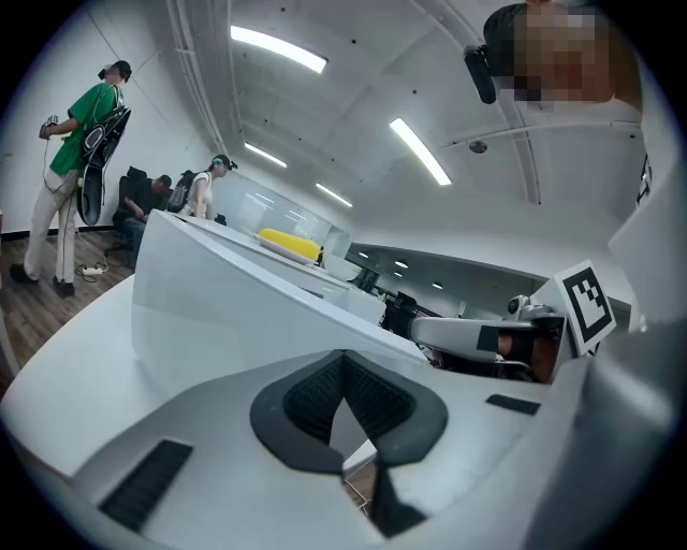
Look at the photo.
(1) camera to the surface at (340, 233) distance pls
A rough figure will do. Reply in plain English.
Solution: From the lens, the surface at (340, 233) is about 5.6 metres away.
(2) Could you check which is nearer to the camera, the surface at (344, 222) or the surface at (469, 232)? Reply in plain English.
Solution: Between the surface at (344, 222) and the surface at (469, 232), the lens is nearest to the surface at (469, 232).
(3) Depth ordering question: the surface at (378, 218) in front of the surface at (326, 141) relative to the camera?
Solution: No
